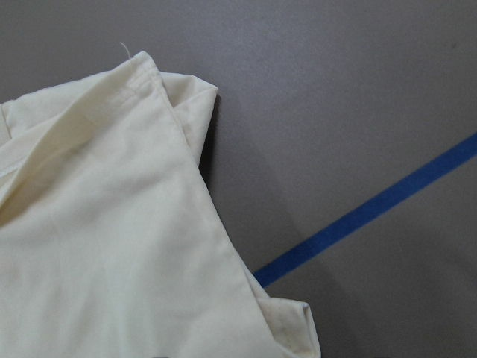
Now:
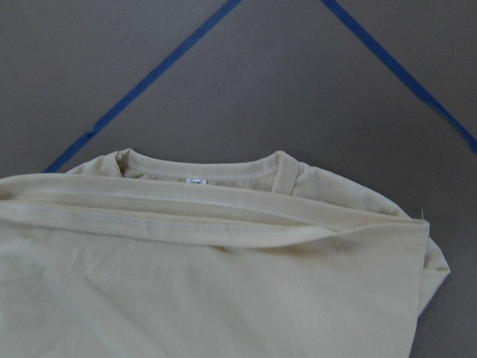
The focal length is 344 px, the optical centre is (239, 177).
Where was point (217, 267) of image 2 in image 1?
out of view
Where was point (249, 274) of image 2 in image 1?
out of view
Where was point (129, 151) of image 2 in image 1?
out of view
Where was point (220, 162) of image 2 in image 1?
out of view
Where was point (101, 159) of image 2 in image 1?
out of view
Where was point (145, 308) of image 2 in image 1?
out of view
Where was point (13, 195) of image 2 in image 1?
out of view
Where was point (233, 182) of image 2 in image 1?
out of view
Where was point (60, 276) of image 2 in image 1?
out of view
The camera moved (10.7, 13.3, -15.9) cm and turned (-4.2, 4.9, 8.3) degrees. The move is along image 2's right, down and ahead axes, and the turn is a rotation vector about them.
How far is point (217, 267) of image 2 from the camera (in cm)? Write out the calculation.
In image 1: out of view, so can't triangulate
Estimated depth ≈ 32.2 cm
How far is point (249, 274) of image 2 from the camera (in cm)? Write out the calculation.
In image 1: out of view, so can't triangulate
Estimated depth ≈ 31.9 cm
